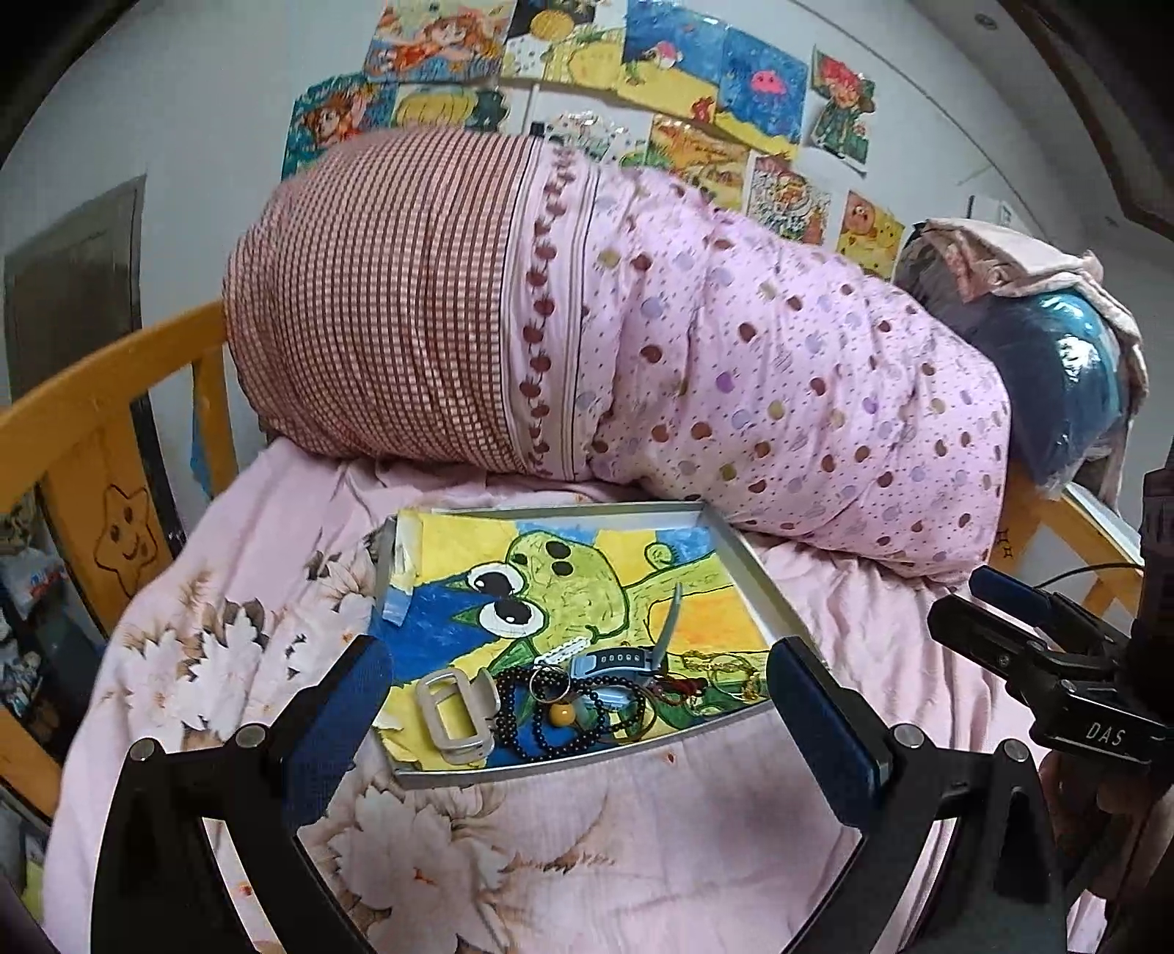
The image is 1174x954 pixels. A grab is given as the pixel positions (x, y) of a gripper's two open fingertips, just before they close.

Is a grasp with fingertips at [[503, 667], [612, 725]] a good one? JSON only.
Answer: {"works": true}

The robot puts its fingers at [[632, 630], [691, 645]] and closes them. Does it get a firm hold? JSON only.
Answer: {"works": true}

